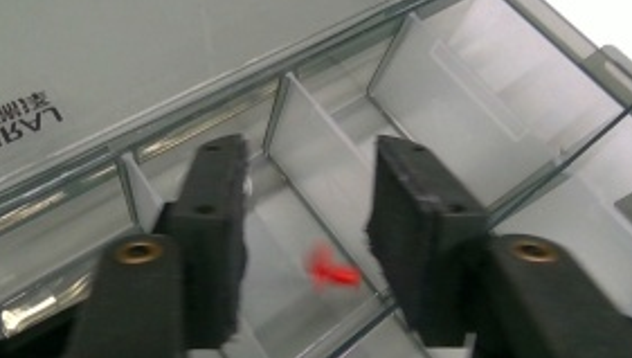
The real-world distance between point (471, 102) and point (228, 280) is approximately 4.0 inches.
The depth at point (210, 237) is 3.0 inches.
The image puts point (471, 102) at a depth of 5.9 inches.
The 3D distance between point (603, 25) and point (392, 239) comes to 8.5 inches.
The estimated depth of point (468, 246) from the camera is 3.0 inches.
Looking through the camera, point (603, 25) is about 9.6 inches away.
